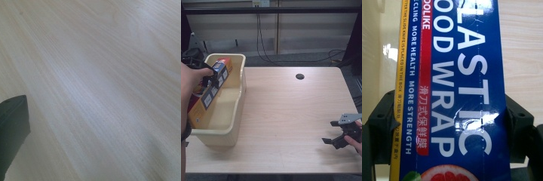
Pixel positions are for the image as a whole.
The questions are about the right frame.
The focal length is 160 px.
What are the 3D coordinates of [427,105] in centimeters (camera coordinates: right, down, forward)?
(-1.2, 0.7, 7.9)

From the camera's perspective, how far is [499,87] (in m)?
0.09

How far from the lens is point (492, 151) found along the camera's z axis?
8.0 cm

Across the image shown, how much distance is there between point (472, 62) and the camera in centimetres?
8.9

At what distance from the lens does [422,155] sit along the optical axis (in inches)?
2.89

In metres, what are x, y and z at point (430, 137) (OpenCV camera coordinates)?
(-0.011, 0.022, 0.076)

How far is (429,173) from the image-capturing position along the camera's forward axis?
2.84 inches

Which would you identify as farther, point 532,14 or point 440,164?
point 532,14

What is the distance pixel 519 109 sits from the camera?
0.09 meters

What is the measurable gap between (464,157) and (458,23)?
71 mm

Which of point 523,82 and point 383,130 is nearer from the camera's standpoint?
point 383,130

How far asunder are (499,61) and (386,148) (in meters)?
0.07

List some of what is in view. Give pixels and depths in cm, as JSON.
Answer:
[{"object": "box", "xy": [456, 93], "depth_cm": 8.4}]

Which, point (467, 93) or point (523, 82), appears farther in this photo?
point (523, 82)

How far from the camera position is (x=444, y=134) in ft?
0.25

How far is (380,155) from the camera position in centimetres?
7.0

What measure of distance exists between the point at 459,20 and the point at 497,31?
0.02m
